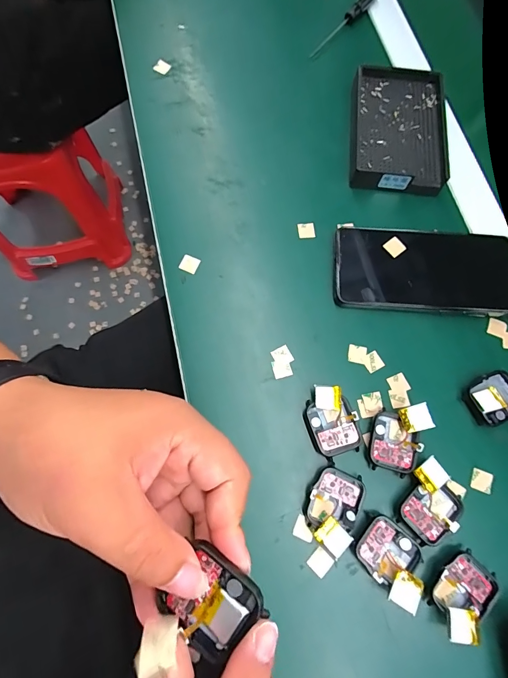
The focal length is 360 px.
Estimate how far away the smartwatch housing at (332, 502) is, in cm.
27.0
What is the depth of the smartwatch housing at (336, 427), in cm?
28.7
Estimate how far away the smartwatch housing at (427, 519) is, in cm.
27.0
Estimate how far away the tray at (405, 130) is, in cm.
37.0
